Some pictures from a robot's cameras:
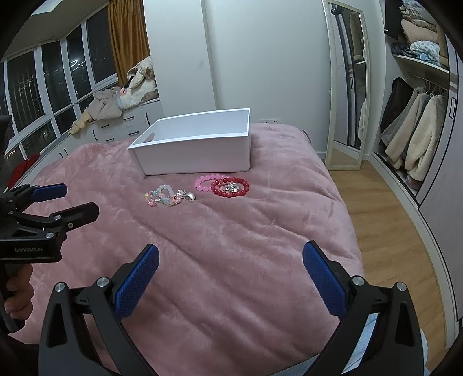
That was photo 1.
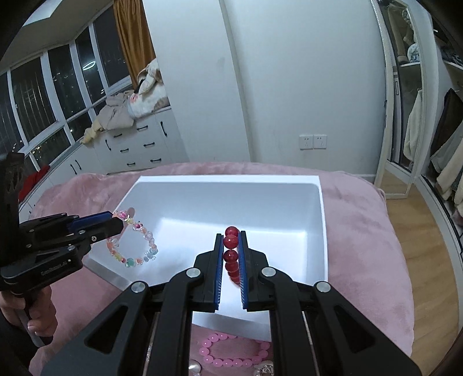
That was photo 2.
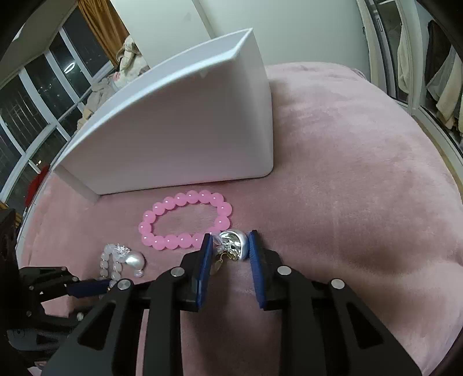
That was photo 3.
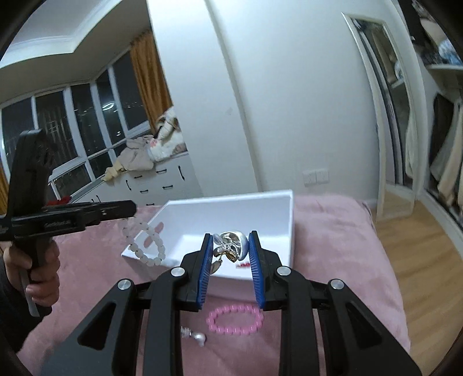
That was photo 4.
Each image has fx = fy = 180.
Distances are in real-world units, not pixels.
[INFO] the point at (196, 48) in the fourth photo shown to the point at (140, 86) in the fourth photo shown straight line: 1418 mm.
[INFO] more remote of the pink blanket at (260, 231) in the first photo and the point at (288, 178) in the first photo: The point at (288, 178) in the first photo.
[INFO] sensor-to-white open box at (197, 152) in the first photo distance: 376 mm.
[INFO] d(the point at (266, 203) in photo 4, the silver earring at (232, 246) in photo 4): 218 mm.
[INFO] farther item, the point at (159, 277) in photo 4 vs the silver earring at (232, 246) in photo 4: The silver earring at (232, 246) in photo 4.
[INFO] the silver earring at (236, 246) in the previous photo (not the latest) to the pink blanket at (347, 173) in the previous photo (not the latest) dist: 88 mm.
